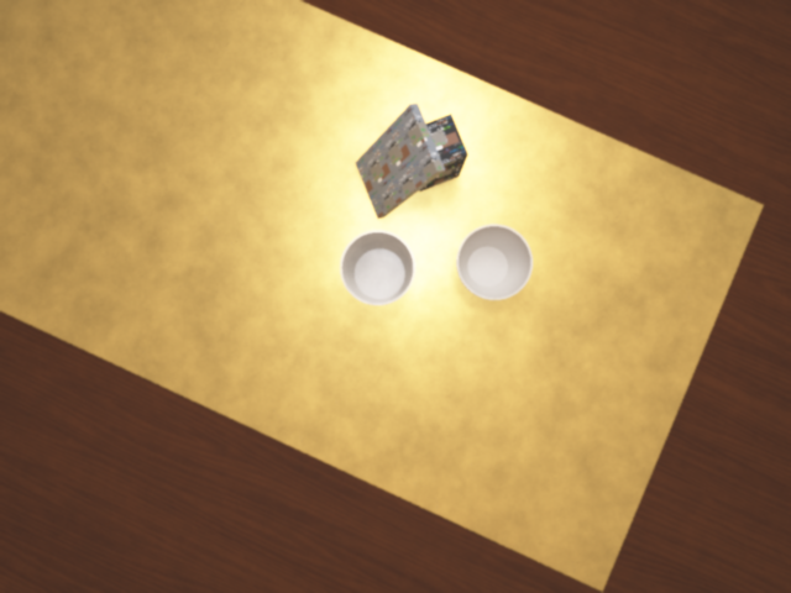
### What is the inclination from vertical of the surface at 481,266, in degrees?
90°

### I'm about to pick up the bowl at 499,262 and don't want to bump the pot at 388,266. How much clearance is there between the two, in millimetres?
74 mm

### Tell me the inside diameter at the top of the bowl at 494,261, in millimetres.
125 mm

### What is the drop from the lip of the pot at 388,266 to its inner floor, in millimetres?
97 mm

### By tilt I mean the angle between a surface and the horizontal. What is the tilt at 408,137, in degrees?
57°

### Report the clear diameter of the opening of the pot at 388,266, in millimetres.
119 mm

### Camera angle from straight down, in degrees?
4°

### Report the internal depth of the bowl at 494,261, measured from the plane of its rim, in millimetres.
66 mm

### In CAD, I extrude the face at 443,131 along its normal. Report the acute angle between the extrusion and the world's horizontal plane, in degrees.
90°

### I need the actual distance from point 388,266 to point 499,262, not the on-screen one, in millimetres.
206 mm

